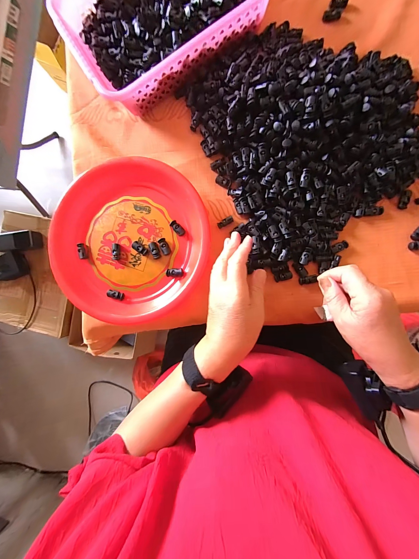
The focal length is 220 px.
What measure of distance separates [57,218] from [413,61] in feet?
2.016

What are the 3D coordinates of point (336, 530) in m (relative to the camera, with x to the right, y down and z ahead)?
(0.093, 0.185, 0.166)

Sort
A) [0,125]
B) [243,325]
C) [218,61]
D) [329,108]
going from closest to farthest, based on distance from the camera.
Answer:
[243,325], [329,108], [218,61], [0,125]

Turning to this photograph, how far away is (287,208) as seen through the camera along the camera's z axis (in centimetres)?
34.7

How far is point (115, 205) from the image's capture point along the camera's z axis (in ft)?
1.248

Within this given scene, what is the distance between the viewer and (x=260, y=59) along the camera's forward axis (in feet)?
1.132

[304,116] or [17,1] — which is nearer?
[304,116]

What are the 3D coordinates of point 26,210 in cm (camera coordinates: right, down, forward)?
(-92.9, -34.9, 112.2)

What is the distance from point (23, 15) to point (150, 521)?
0.955 metres

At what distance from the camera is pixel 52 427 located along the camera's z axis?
94.8cm

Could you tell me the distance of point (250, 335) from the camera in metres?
0.272

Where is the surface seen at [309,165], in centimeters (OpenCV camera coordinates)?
(14.8, -17.0, 33.6)

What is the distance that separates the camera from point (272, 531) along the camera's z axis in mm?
158

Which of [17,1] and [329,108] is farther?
[17,1]

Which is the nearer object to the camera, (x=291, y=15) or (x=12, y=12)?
(x=291, y=15)

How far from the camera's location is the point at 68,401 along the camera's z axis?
3.105 feet

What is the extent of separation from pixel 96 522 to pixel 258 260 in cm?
33.2

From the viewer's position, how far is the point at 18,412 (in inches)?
37.08

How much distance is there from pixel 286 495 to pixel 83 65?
57.0 cm

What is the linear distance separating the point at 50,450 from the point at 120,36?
1.365 metres

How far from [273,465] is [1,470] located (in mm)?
1230

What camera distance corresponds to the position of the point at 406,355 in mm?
253

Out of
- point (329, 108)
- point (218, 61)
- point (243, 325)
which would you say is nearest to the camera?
point (243, 325)
